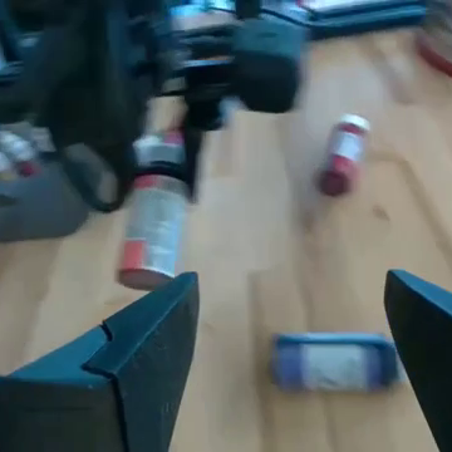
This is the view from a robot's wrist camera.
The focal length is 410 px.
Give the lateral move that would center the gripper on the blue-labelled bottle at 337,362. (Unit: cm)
3.6 cm right.
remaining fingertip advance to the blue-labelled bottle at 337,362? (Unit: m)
0.111 m.
